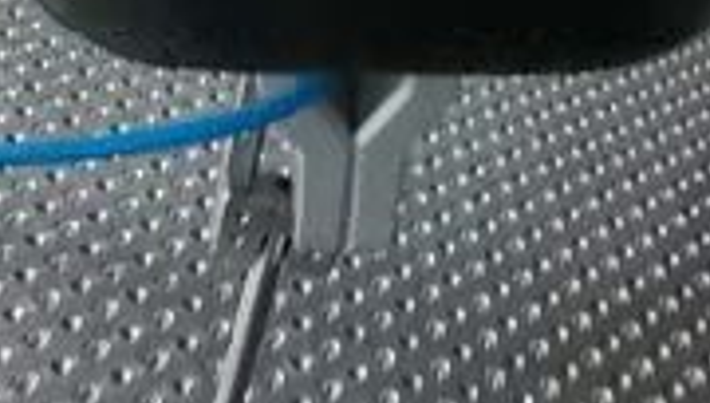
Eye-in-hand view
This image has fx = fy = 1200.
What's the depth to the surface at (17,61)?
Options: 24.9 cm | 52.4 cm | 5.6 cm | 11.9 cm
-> 52.4 cm
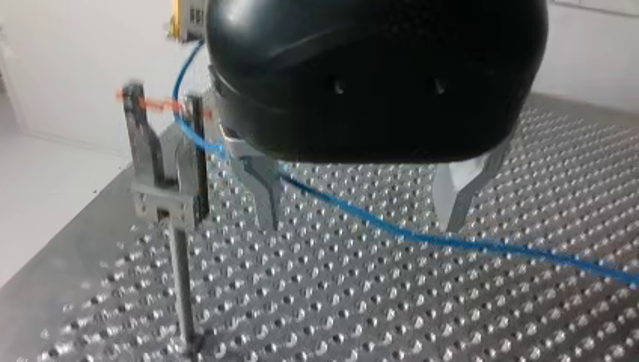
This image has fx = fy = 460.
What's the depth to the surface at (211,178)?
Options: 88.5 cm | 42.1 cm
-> 42.1 cm
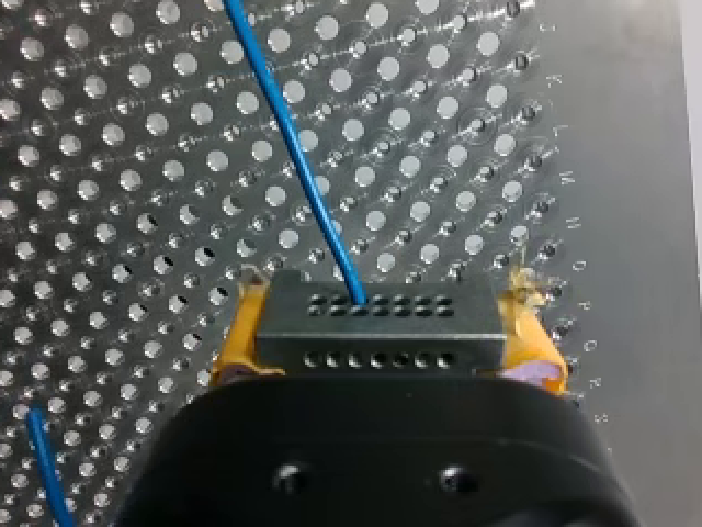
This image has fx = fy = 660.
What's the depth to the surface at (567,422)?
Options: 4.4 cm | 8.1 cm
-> 8.1 cm
